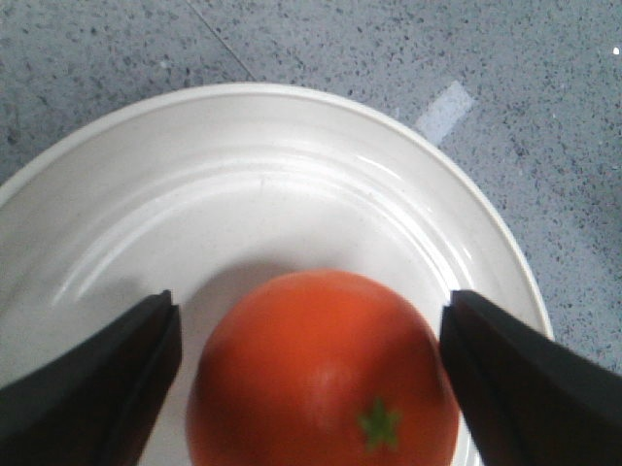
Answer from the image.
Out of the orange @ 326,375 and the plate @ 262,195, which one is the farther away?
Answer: It would be the plate.
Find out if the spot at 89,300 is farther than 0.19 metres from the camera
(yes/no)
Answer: no
